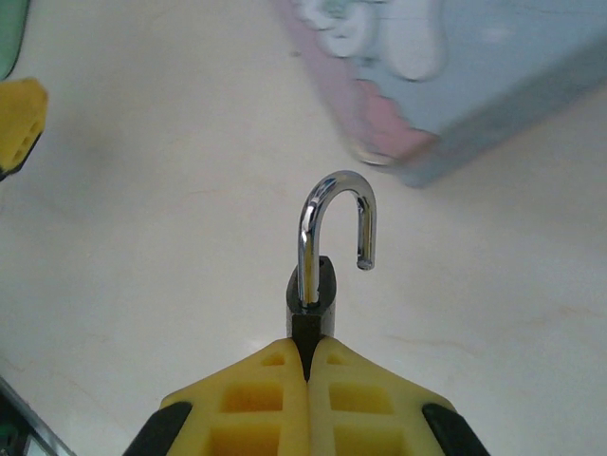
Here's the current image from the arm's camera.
What's the range from the camera to the point at x=246, y=116 in cm? Format: JSON Answer: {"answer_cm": 25.5}
the depth at the point at x=58, y=197 in cm? Format: JSON Answer: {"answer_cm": 35.2}
Estimate the distance that separates the point at x=398, y=279 and the point at x=58, y=197. Measure in cm. Format: JSON Answer: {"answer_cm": 32.7}
How much farther from the viewer is the point at x=153, y=267 than the point at x=344, y=140 in cm? Format: JSON Answer: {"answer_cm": 6.7}
How far into the scene is the point at x=398, y=279, counting from the camera in cm? Format: JSON Answer: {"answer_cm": 20.2}
Estimate the camera's range to the point at x=216, y=27. Measure in cm. Format: JSON Answer: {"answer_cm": 27.1}
